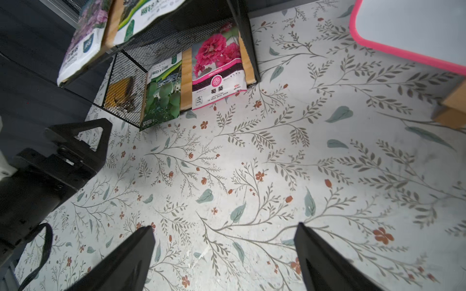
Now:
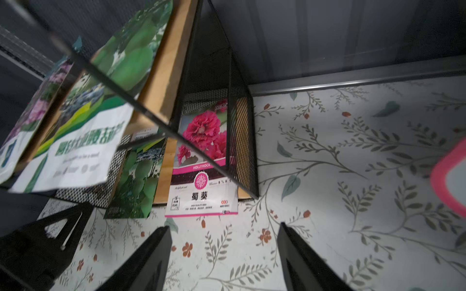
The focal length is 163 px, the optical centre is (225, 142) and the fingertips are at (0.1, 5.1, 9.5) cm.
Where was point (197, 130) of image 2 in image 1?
[207, 49]
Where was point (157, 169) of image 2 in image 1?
[178, 87]
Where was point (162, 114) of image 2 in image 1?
out of view
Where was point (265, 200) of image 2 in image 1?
[259, 84]
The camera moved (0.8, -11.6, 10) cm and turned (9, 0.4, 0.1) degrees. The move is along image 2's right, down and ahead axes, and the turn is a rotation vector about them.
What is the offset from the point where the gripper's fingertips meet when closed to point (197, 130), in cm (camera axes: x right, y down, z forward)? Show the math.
Same point in image 1: (207, 49)
Lens distortion: small, but non-square pixels can throw off triangulation
Depth ≈ 29.5 cm
Right of the camera = (x - centre x) * depth / focal length = (197 - 225) * 29.5 / 163 = -5.1 cm
Down from the camera = (y - centre y) * depth / focal length = (130 - 142) * 29.5 / 163 = -2.2 cm
Offset = (right, down, depth) - fingertips = (-5.1, -2.2, 29.5) - (0.1, 5.1, 9.5) = (-5.2, -7.3, 20.0) cm
Is that point where the fingertips would close? no
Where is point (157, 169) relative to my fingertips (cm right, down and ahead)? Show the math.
Same point in image 1: (178, 87)
Lens distortion: small, but non-square pixels can throw off triangulation
Depth ≈ 30.0 cm
Right of the camera ≈ -12.6 cm
Down from the camera ≈ 4.6 cm
Offset = (right, down, depth) - fingertips = (-12.6, 4.6, 30.0) - (0.1, 5.1, 9.5) = (-12.7, -0.5, 20.5) cm
Is that point where the fingertips would close? no
